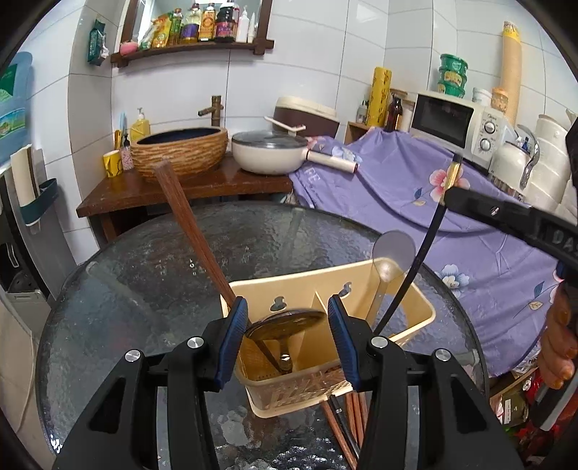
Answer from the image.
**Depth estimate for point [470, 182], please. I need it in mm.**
about 541 mm

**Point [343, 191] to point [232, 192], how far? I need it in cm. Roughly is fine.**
about 38 cm

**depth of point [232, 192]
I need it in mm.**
about 693 mm

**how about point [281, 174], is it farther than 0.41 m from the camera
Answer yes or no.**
yes

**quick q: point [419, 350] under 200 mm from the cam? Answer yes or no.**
no

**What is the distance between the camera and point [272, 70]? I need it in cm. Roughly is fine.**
about 85 cm

